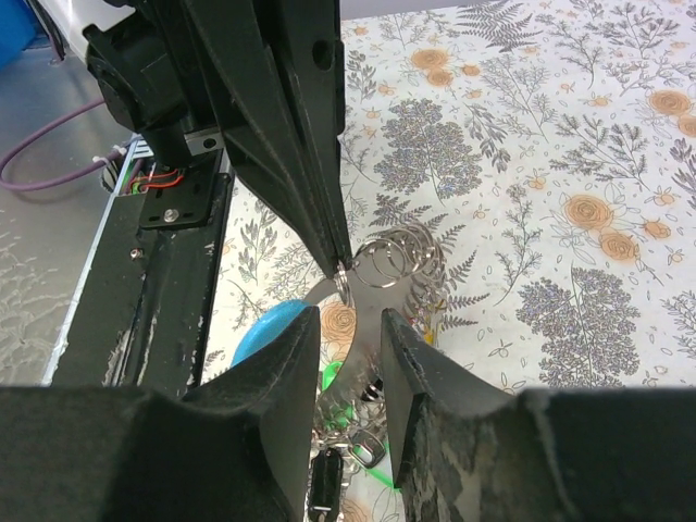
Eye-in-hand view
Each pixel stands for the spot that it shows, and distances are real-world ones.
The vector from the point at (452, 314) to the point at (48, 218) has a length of 42 cm.
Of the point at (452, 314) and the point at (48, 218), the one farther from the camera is the point at (48, 218).
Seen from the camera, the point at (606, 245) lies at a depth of 35 cm.
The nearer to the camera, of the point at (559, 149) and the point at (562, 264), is the point at (562, 264).
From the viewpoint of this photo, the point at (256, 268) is 38 cm away.
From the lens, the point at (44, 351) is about 36 cm away.
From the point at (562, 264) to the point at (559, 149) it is 14 cm.
